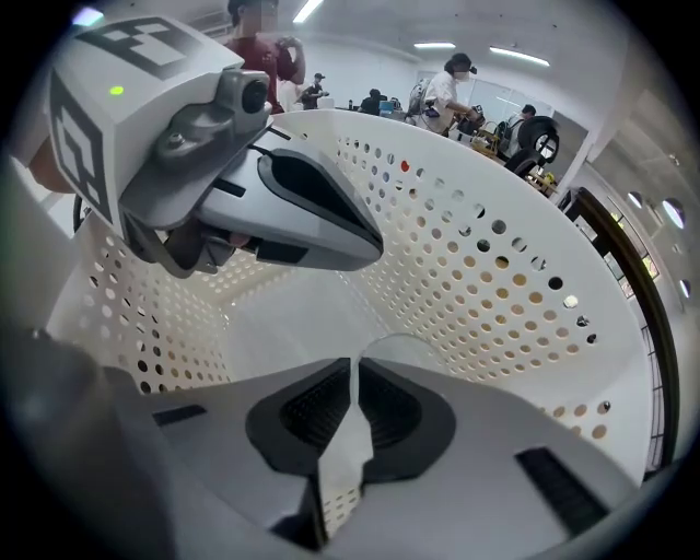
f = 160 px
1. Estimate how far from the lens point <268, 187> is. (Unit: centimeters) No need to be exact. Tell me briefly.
In camera coordinates, point <268, 187> has a depth of 9 centimeters.
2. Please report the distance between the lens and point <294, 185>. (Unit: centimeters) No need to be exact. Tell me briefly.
Seen from the camera, point <294, 185> lies at a depth of 12 centimeters.
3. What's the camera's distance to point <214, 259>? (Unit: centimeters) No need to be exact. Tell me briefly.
The distance between the lens and point <214, 259> is 12 centimeters.
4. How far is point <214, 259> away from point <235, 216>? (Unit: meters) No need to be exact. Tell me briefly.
The distance separating point <214, 259> and point <235, 216> is roughly 0.07 meters.
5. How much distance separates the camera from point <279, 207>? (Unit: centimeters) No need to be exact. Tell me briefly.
Measured from the camera, point <279, 207> is 9 centimeters away.
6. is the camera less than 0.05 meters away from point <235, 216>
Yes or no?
No
